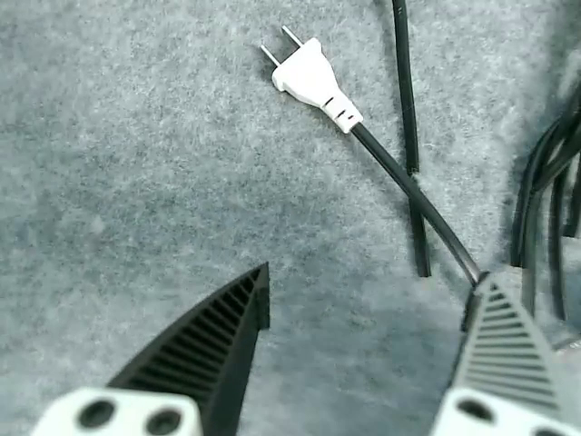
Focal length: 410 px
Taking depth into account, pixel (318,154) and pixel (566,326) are 4.9 in apart.
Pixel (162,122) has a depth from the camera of 7.0 in.
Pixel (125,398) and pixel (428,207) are 5.0 in apart.
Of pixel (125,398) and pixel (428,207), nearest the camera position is pixel (125,398).
